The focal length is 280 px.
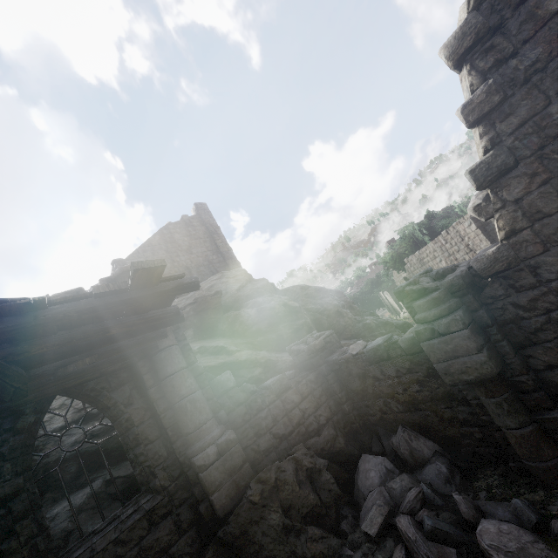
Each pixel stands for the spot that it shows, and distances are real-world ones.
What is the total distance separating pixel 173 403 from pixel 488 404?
256 inches

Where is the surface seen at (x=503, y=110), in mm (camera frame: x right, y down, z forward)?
(3631, -2728, 4512)

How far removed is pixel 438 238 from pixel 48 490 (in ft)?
73.6

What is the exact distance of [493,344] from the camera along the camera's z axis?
206 inches

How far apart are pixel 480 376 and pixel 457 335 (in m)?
0.81

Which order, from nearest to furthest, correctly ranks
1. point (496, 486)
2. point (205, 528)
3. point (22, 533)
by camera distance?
point (22, 533) < point (496, 486) < point (205, 528)

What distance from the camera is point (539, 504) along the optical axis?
4730 millimetres

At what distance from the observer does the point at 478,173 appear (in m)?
4.88

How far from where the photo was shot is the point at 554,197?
436 centimetres

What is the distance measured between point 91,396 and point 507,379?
27.8 ft

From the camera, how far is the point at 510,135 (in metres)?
4.53

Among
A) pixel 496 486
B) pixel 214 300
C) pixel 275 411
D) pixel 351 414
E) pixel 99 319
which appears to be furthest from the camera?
pixel 214 300

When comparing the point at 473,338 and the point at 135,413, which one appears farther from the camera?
the point at 135,413

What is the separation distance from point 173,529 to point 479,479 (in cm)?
648

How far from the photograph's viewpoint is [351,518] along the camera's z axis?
18.6 feet

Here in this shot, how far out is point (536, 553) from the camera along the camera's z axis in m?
3.82

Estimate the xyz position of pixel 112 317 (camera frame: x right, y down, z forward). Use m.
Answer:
(-2.54, 0.59, 4.25)

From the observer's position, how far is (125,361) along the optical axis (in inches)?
257

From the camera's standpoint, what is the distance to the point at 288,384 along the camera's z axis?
842cm

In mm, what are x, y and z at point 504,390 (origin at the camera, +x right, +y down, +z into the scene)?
(4168, 2056, 5160)

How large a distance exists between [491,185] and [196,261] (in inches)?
909

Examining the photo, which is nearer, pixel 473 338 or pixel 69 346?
pixel 69 346

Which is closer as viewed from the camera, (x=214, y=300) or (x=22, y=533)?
(x=22, y=533)
